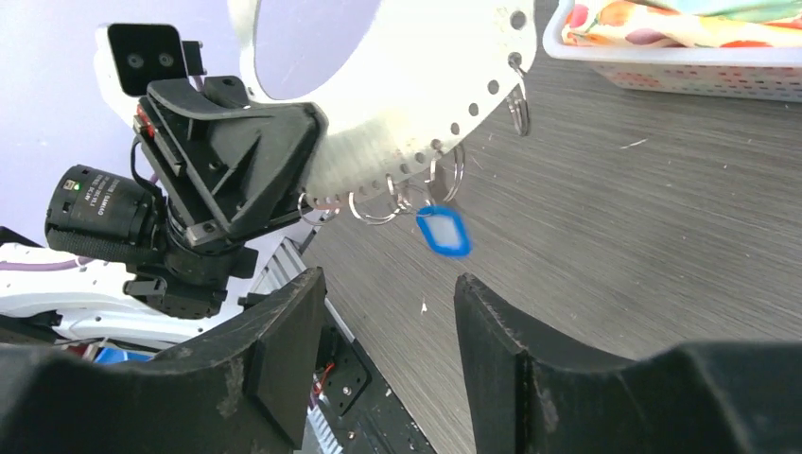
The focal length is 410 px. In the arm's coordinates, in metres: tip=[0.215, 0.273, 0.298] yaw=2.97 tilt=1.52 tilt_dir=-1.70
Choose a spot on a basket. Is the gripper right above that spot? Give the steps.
Basket: at (767, 76)
Where the gripper would land: (625, 413)
Offset right in the image ≈ 0.183 m
Offset up in the image ≈ 0.194 m
Image right, in the arm's axes = (cos(yaw), sin(yaw)) = (cos(2.97), sin(2.97)) = (-0.985, 0.171)
Image up, in the arm's axes = (-sin(yaw), cos(yaw)) = (-0.171, -0.985)
Move = offset right · image right + offset up · image up = 0.183 · (-0.985, 0.171) + 0.194 · (-0.171, -0.985) = (-0.213, -0.160) m
Target = tip + move = (0.215, 0.273) + (-0.213, -0.160) = (0.002, 0.113) m
Length of the move = √((-0.213)² + (-0.160)²) = 0.266 m
Lined up (within 0.02 m)? 0.266 ≥ 0.02, so no
